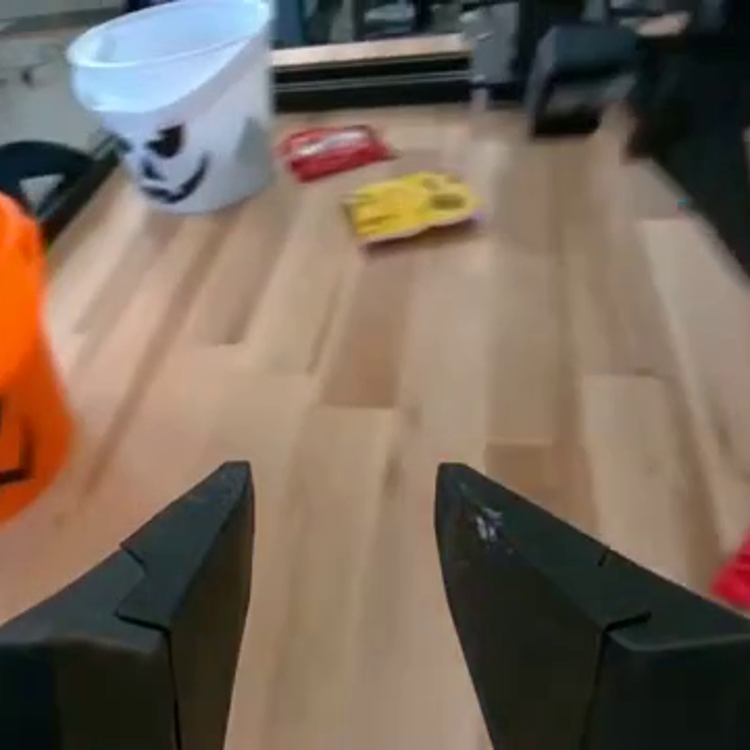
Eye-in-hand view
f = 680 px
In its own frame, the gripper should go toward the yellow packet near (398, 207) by 0.062 m right and 0.010 m up.
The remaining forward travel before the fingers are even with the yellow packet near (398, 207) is 0.371 m.
